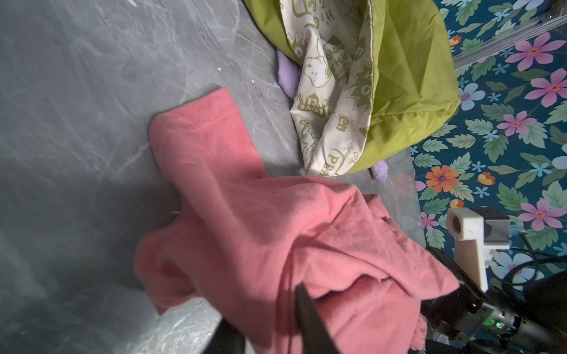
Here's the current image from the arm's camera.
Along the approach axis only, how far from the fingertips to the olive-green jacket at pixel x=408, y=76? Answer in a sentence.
The approach-axis offset between the TCP and the olive-green jacket at pixel x=408, y=76 is 18.1 cm.
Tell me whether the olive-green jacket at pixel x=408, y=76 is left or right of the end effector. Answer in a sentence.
The lateral correction needed for the olive-green jacket at pixel x=408, y=76 is to the right.
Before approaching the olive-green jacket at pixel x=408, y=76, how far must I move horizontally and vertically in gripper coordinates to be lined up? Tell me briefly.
Move the gripper 15.5 cm right and 8.5 cm up.
